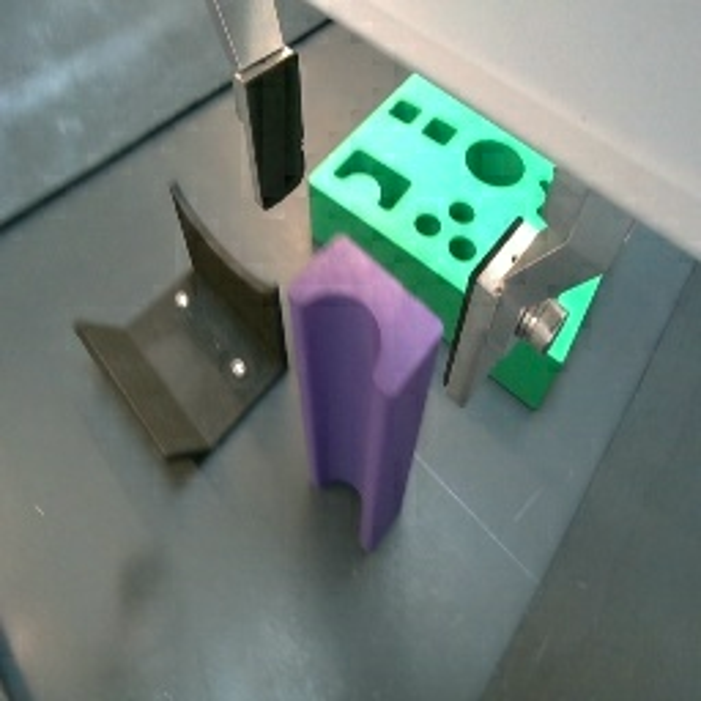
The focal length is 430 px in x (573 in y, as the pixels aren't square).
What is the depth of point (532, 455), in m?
0.31
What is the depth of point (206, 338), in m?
0.35
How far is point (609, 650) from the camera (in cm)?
21.4
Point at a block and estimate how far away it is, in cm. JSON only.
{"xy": [365, 349], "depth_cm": 19.3}
